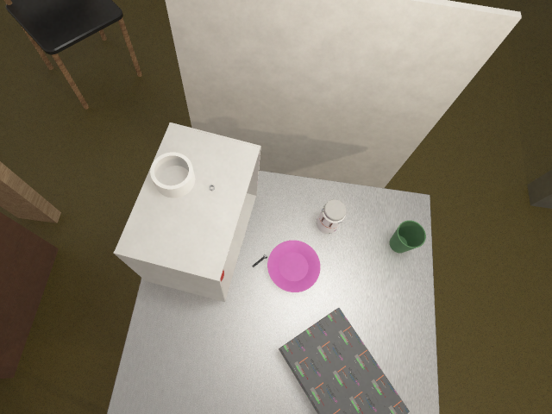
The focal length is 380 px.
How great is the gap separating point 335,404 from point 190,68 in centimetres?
107.2

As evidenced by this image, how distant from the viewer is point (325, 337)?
1.030 metres

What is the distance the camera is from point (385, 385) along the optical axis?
0.997 meters

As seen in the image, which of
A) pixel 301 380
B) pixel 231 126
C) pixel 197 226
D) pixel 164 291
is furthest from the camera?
pixel 231 126

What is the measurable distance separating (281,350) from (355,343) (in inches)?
7.93

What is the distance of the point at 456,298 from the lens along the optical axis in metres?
2.018

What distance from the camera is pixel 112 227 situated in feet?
6.597

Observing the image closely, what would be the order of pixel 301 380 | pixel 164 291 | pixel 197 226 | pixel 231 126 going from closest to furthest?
1. pixel 197 226
2. pixel 301 380
3. pixel 164 291
4. pixel 231 126

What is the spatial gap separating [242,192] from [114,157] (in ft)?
5.035

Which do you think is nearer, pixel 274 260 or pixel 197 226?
pixel 197 226

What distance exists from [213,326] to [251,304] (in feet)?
0.396

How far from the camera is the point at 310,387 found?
38.57 inches

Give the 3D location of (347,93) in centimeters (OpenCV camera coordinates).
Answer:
(23.3, -37.2, 125.3)

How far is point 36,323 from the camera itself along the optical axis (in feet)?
5.918

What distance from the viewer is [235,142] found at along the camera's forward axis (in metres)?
0.952

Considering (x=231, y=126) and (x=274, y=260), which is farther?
(x=231, y=126)

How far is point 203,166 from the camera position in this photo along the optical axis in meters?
0.920

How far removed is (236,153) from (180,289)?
425 mm

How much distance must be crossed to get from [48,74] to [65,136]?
472 mm

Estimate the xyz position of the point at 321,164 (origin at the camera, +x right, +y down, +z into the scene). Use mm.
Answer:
(201, -189, 1695)

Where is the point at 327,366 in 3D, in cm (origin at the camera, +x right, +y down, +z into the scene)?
(13.5, 41.7, 100.3)

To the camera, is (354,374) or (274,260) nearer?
(354,374)

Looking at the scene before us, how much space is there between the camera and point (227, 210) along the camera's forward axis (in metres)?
0.882
